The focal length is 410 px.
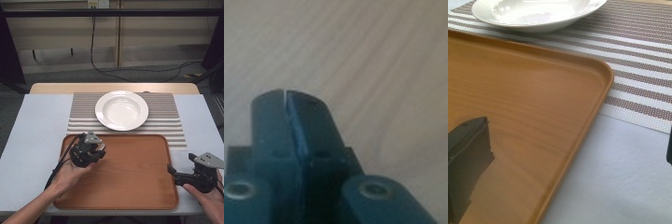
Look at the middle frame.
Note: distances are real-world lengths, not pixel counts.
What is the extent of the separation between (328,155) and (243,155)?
0.018 meters

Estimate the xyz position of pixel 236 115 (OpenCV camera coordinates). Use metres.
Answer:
(-0.034, 0.001, 0.137)

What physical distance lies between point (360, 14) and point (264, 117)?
8.8 centimetres

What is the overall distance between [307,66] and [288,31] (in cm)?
1.7

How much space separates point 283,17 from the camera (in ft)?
0.514

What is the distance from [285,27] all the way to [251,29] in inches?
0.51

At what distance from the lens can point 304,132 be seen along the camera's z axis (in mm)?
85

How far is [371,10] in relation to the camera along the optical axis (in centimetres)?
16.7

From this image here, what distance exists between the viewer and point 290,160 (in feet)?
0.256

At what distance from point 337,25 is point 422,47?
3.3cm

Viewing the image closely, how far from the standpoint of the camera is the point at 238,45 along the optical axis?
0.484 feet

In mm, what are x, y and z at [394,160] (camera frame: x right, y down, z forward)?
(18, 16, 144)

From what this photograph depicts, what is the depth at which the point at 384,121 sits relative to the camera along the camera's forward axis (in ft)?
0.490

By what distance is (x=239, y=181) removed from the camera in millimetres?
73

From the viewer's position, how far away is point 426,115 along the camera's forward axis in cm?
15.4

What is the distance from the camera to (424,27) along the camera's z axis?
6.66 inches

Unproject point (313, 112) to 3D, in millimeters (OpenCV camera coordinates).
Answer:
(-5, 0, 93)

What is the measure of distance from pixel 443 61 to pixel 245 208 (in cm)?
11.8
